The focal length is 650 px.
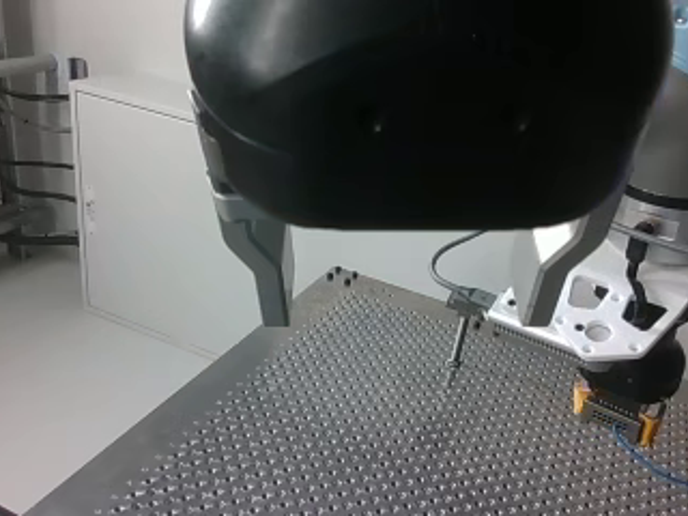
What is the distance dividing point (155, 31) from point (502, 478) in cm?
164.4

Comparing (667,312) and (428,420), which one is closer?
(667,312)

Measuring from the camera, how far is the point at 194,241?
1815 millimetres

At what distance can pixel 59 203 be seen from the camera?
2287 mm

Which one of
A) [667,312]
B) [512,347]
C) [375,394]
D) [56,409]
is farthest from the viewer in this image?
[56,409]

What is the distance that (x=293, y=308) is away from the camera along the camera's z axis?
922mm

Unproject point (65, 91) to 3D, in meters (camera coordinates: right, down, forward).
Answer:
(-0.868, -0.519, 2.083)

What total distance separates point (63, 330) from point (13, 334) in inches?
5.26

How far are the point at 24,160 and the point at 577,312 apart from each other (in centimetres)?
222.5

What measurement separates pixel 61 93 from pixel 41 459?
1.147 m

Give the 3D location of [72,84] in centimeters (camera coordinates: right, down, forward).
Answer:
(-73.1, -46.5, 179.7)

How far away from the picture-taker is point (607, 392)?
0.501 m

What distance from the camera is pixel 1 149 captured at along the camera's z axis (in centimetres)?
218.6

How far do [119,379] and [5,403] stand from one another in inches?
10.98

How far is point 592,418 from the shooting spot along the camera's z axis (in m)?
0.521

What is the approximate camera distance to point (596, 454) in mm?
721

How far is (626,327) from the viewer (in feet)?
1.261

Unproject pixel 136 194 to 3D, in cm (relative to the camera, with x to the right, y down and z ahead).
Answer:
(-57.7, -17.6, 184.2)

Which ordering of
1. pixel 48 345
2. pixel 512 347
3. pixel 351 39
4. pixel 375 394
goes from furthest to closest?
pixel 48 345 → pixel 512 347 → pixel 375 394 → pixel 351 39

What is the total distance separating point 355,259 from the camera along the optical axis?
1597 millimetres

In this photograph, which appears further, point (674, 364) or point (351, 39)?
point (674, 364)

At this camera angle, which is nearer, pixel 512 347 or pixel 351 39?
pixel 351 39

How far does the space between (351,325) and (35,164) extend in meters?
1.713
